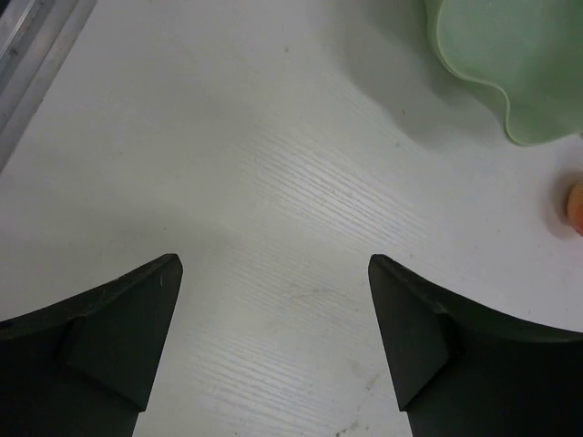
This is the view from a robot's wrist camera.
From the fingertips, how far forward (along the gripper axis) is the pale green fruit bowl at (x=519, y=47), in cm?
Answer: around 21.0 centimeters
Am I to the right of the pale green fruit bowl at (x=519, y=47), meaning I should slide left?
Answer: no
